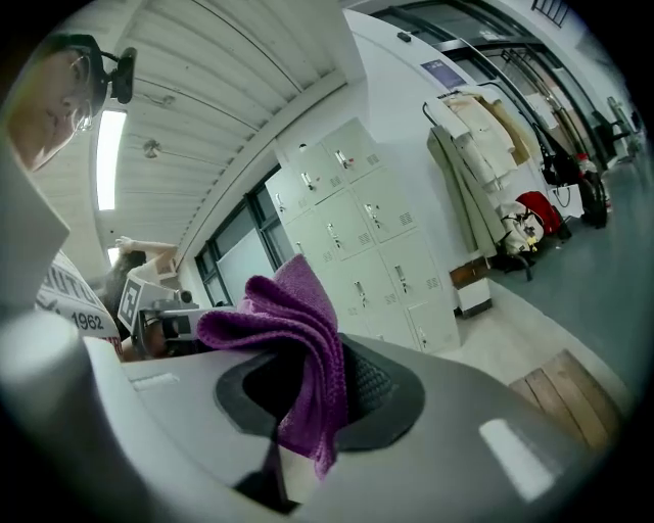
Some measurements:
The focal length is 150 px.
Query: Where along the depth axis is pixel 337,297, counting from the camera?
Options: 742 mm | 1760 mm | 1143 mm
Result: 1143 mm
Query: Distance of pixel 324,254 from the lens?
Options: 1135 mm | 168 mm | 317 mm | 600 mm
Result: 1135 mm
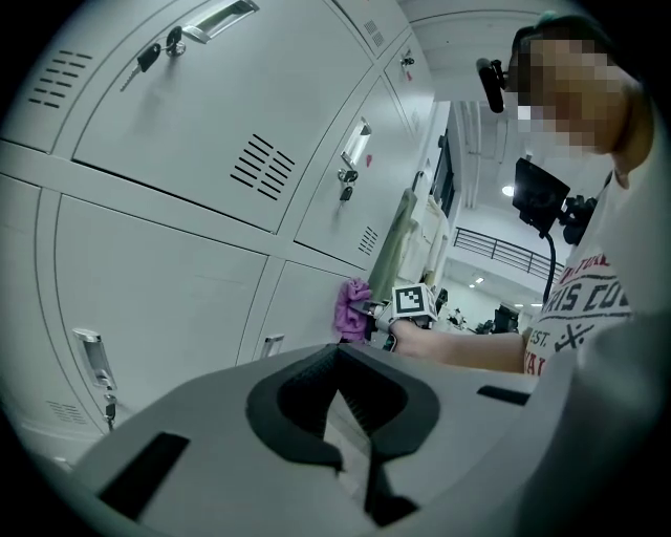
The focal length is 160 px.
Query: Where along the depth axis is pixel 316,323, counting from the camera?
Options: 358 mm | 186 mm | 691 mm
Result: 358 mm
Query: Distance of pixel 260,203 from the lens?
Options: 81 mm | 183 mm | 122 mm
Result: 183 mm
